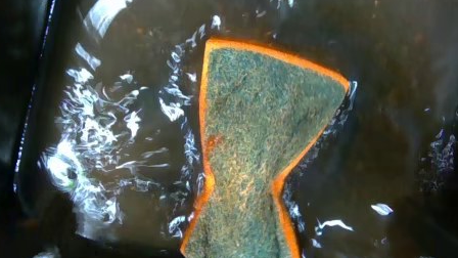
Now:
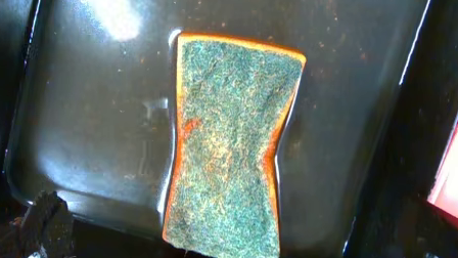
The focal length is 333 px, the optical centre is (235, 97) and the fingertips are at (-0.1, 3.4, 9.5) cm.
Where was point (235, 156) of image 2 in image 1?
[257, 183]
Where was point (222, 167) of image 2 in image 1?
[241, 194]
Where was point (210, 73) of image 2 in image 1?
[238, 86]
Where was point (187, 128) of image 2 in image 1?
[209, 145]
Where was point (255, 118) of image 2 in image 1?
[283, 142]
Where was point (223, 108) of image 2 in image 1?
[249, 127]
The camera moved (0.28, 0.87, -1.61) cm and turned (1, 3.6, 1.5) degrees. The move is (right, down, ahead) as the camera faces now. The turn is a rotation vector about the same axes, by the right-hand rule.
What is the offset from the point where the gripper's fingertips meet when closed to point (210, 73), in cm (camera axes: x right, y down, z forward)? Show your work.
In image 1: (238, 86)
Lens distortion: small
With the camera's turn undone = (238, 86) rotated by (-1, -3.6, -1.5) degrees = (217, 92)
Disparity in y = 92 - 73 = 19 px
Pixels from centre = 92 - 97 = -5 px
Depth = (focal length * move down - pixels from centre * move ahead) / disparity = (333 * 0.87 - (-5) * (-1.61)) / 19 = (289.71 - 8.05) / 19 = 281.66 / 19 = 14.8 cm
Right of the camera = (x - centre x) * depth / focal length = (210 - 235) * 14.8 / 333 = -1.1 cm
Down from the camera = (y - centre y) * depth / focal length = (73 - 97) * 14.8 / 333 = -1.1 cm
Offset = (right, down, depth) - fingertips = (-1.1, -1.1, 14.8) - (-0.1, 3.4, 9.5) = (-1.0, -4.5, 5.3) cm
Between the fingers? no
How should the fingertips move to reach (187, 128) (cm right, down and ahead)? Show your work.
In image 1: (209, 145)
Lens distortion: small
With the camera's turn undone = (209, 145) rotated by (-1, -3.6, -1.5) degrees = (189, 152)
Disparity in y = 152 - 128 = 24 px
Pixels from centre = 152 - 97 = 55 px
Depth = (focal length * move down - pixels from centre * move ahead) / disparity = (333 * 0.87 - 55 * (-1.61)) / 24 = (289.71 - (-88.55)) / 24 = 378.26 / 24 = 15.8 cm
Right of the camera = (x - centre x) * depth / focal length = (187 - 235) * 15.8 / 333 = -2.3 cm
Down from the camera = (y - centre y) * depth / focal length = (128 - 97) * 15.8 / 333 = 1.5 cm
Offset = (right, down, depth) - fingertips = (-2.3, 1.5, 15.8) - (-0.1, 3.4, 9.5) = (-2.2, -1.9, 6.3) cm
Between the fingers? no
